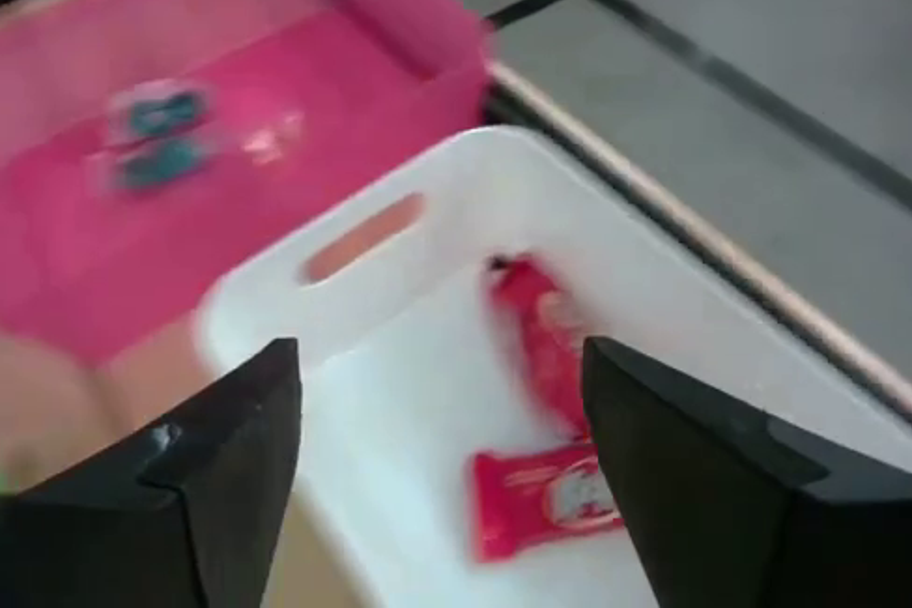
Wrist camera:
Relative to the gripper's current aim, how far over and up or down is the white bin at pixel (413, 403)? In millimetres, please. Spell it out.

Five millimetres to the left / eighty-seven millimetres down.

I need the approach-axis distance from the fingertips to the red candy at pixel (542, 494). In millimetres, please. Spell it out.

Eighty-one millimetres.

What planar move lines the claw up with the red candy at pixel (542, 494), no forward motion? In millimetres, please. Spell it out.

Forty-one millimetres to the right / ninety-eight millimetres down.

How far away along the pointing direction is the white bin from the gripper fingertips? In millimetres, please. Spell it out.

One hundred twenty-four millimetres.

